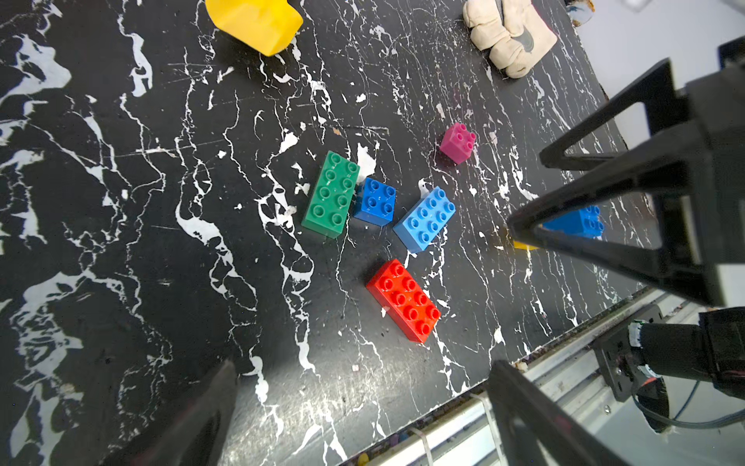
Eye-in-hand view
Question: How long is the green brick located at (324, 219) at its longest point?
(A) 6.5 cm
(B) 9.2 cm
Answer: (A)

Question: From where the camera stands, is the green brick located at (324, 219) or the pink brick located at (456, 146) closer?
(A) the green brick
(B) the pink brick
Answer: (A)

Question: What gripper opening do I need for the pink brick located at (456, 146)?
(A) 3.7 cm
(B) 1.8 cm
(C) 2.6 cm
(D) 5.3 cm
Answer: (A)

